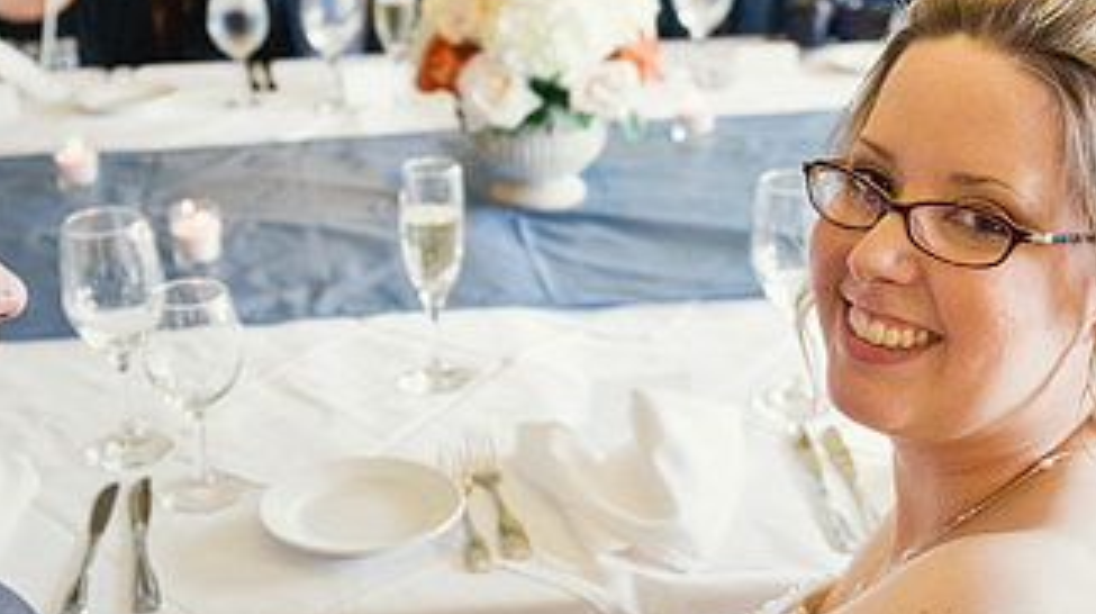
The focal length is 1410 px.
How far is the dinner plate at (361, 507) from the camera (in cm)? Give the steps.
Edge pixels: (262, 524), (461, 489)
Physical size ~ 20.1 cm
Size in the image = sqrt((461 - 262)**2 + (524 - 489)**2) = 202 px
Distance = focal length * physical size / size in the image = 1410 * 20.1 / 202 = 140.3 cm
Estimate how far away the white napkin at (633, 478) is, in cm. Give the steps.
Edge pixels: (510, 469), (744, 471)
Physical size ~ 23.0 cm
Size in the image = sqrt((744 - 510)**2 + (471 - 469)**2) = 234 px
Distance = focal length * physical size / size in the image = 1410 * 23.0 / 234 = 138.6 cm
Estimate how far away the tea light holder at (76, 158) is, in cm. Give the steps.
Edge pixels: (76, 135), (76, 188)
Physical size ~ 9.1 cm
Size in the image = 188 - 135 = 53 px
Distance = focal length * physical size / size in the image = 1410 * 9.1 / 53 = 242.1 cm
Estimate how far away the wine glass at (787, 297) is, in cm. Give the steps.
Edge pixels: (779, 168), (791, 424)
Physical size ~ 29.2 cm
Size in the image = sqrt((791 - 779)**2 + (424 - 168)**2) = 256 px
Distance = focal length * physical size / size in the image = 1410 * 29.2 / 256 = 160.8 cm
